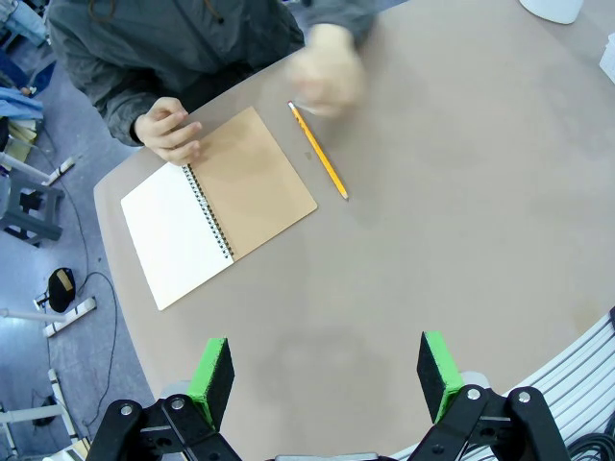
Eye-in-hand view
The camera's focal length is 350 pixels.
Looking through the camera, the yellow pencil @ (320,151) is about 47 cm away.
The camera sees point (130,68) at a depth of 50 cm.
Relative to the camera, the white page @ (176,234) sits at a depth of 50 cm.
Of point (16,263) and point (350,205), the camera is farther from point (16,263).
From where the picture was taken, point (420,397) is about 38 cm away.
